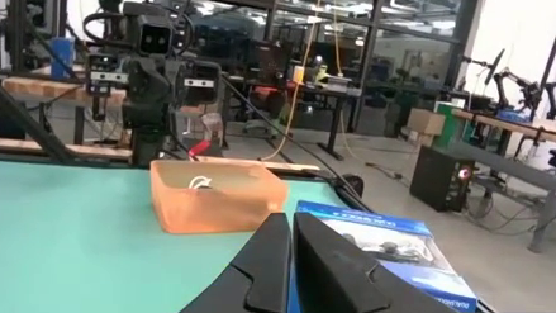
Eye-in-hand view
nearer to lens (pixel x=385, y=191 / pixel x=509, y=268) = pixel x=509, y=268
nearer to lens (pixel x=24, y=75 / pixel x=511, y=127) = pixel x=24, y=75
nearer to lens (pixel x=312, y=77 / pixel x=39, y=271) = pixel x=39, y=271
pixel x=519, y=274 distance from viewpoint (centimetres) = 243
